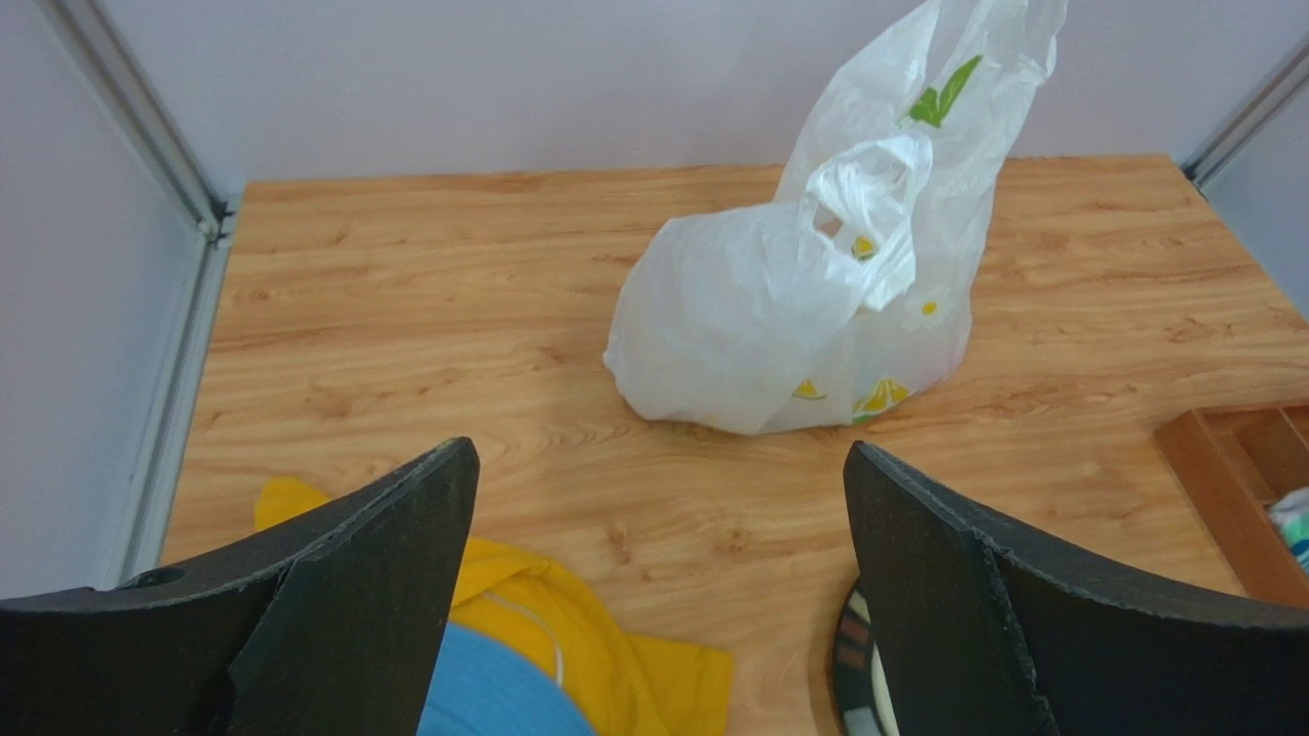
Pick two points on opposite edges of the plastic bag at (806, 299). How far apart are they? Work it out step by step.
Physical size ≈ 32.3 cm
Endpoints: (672, 420), (1032, 98)
Apparent size = √((1032 − 672)² + (420 − 98)²) = 483 px
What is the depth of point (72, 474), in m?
0.473
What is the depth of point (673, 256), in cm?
40.4
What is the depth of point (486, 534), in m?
0.499
